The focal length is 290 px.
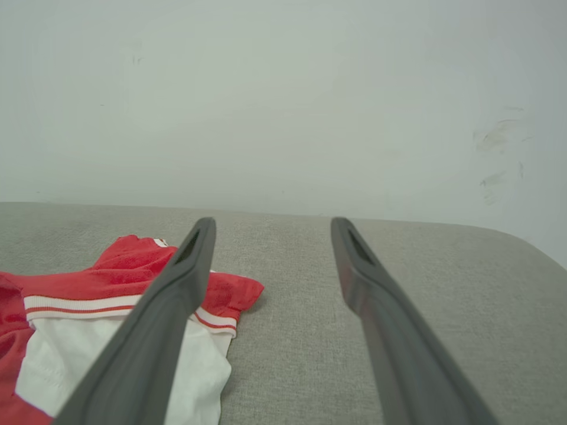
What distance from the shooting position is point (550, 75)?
1.722 ft

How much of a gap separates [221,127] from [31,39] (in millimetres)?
467

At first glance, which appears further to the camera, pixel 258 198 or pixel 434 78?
pixel 258 198

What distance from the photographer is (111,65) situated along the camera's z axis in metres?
0.588

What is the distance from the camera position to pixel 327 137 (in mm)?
611

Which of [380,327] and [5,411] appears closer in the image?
[380,327]

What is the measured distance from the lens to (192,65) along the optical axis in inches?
22.66

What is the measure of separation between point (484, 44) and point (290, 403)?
2.120 ft

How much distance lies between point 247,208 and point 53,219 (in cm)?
38.6

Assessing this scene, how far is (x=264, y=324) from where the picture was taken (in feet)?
0.862

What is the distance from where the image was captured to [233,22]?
53.6cm

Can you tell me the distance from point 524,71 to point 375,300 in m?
0.680

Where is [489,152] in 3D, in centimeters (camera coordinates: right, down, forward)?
(41.9, -12.2, 59.3)

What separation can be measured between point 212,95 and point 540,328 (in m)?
0.625

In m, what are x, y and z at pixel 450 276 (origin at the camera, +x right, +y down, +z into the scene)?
(0.195, 0.075, 0.343)

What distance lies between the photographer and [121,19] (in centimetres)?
54.9

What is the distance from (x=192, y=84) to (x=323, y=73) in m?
0.273

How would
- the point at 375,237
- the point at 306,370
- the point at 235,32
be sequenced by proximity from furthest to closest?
the point at 235,32
the point at 375,237
the point at 306,370

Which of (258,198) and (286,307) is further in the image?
(258,198)

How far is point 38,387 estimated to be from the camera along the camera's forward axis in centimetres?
14.9

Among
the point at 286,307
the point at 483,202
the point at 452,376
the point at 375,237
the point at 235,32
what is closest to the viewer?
the point at 452,376

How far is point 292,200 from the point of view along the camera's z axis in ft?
2.230

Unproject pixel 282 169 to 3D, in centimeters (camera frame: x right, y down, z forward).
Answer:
(-0.4, -9.8, 65.1)
